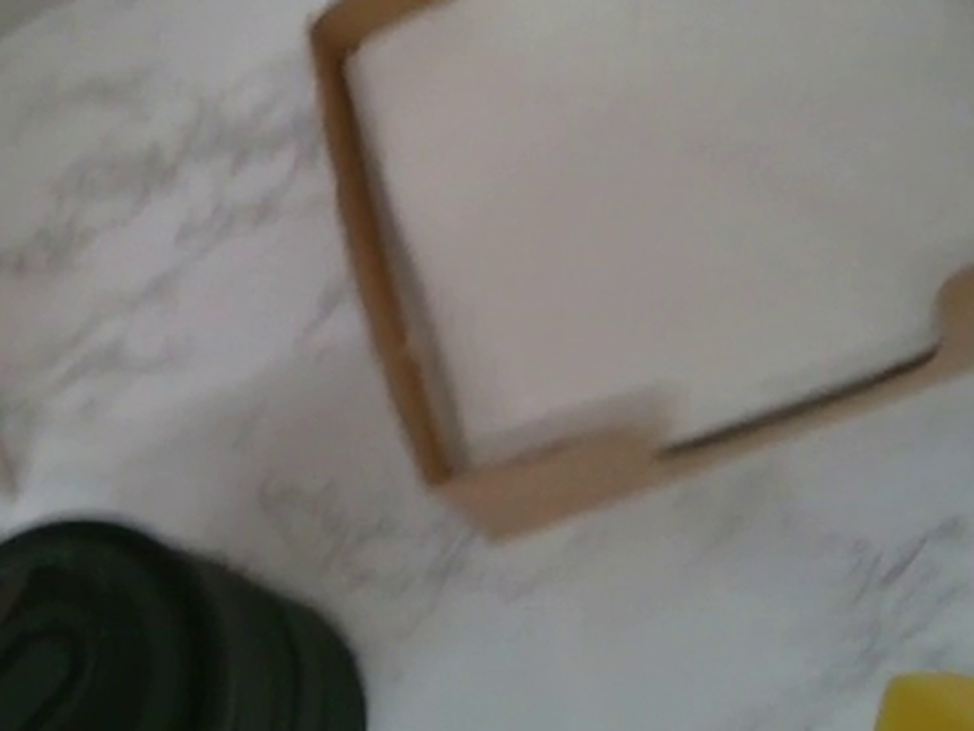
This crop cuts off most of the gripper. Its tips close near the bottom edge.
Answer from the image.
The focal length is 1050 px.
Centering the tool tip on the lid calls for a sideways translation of 73 mm to the left.
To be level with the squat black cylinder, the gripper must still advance 113 mm.
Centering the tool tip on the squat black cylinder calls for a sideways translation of 59 mm to the left.
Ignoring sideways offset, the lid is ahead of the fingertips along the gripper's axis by 113 mm.
